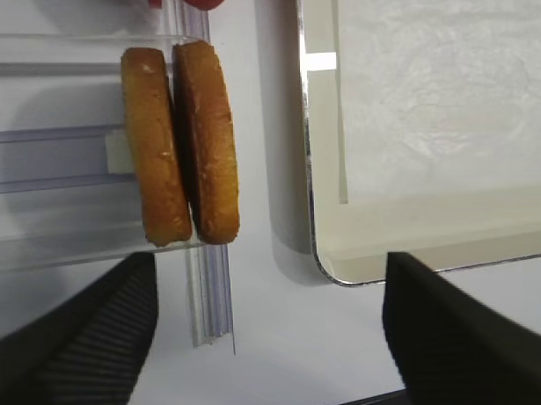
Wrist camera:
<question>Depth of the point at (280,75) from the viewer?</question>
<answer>about 11 inches</answer>
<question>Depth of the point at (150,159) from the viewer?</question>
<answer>about 7 inches</answer>
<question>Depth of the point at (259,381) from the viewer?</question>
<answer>about 12 inches</answer>
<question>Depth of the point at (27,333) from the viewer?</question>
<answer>about 3 inches</answer>
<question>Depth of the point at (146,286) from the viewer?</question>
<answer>about 4 inches</answer>
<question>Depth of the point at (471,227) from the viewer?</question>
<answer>about 13 inches</answer>
